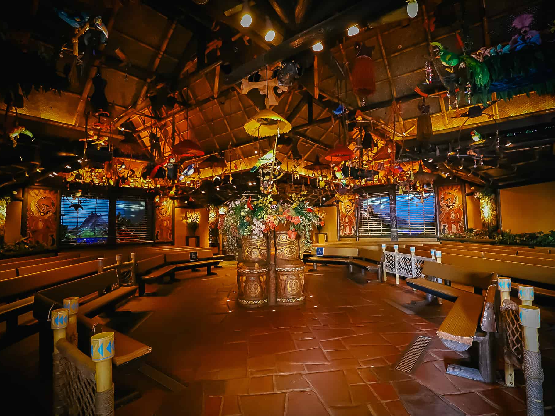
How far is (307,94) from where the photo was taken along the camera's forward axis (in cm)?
684

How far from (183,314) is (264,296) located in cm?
154

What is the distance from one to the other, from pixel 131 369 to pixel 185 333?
1.83m

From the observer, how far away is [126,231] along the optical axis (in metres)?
10.7

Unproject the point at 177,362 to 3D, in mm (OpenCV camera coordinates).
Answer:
(-1185, 1834, 2877)

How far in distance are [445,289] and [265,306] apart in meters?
3.24

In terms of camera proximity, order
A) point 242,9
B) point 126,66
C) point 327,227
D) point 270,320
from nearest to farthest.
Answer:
point 242,9 < point 270,320 < point 126,66 < point 327,227

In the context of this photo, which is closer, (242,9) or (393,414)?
(393,414)

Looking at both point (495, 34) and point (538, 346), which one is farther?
point (495, 34)

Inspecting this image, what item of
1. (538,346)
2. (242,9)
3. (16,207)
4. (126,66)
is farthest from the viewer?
(16,207)

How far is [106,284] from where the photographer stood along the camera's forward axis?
415cm

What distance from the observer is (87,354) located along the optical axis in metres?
2.05

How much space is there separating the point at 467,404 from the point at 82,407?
2.99 metres

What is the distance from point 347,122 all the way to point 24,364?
6.77m

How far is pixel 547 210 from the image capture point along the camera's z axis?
8132 millimetres

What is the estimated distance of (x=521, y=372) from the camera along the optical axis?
2634 millimetres

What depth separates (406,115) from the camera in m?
7.73

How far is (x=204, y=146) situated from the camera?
10116 mm

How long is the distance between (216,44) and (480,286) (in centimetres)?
578

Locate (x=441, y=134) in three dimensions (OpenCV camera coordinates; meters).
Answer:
(4.87, -2.17, 7.12)

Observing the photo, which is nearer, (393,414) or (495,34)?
(393,414)

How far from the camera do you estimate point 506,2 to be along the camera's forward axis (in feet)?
14.0

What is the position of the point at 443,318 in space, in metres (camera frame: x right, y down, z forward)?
(2.83, 1.88, 4.09)
